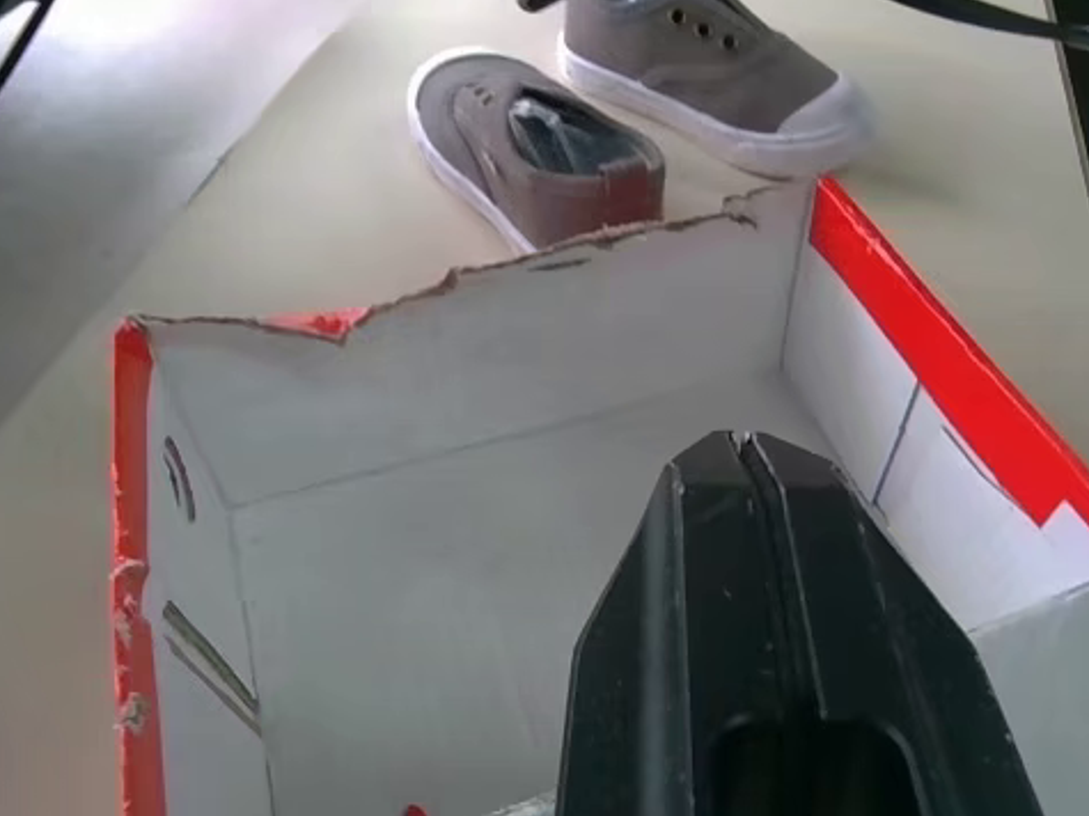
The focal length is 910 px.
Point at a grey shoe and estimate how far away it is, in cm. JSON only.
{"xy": [551, 170], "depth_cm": 30.3}
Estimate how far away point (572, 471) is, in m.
0.278
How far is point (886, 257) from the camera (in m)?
0.237
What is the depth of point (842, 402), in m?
0.275
